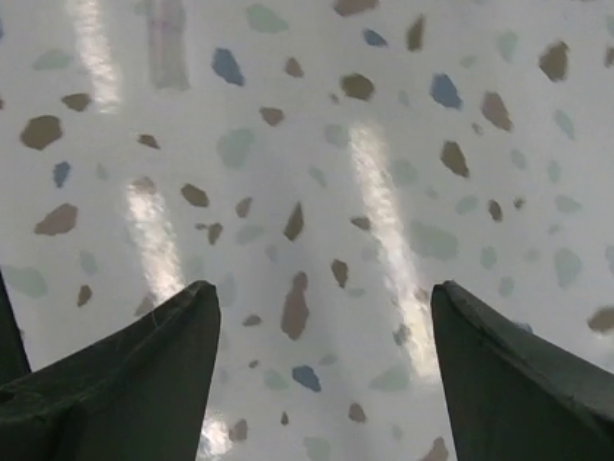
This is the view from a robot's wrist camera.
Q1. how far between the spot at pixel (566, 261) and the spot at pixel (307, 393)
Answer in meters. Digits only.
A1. 0.140

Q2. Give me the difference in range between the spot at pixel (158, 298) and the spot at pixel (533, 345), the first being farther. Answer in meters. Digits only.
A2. 0.166

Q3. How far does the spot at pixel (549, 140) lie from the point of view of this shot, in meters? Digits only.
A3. 0.273

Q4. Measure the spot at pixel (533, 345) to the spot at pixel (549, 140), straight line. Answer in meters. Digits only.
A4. 0.200

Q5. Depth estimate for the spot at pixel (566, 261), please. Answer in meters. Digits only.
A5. 0.274

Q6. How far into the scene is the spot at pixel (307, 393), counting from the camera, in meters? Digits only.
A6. 0.269

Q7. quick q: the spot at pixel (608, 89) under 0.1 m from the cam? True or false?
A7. false

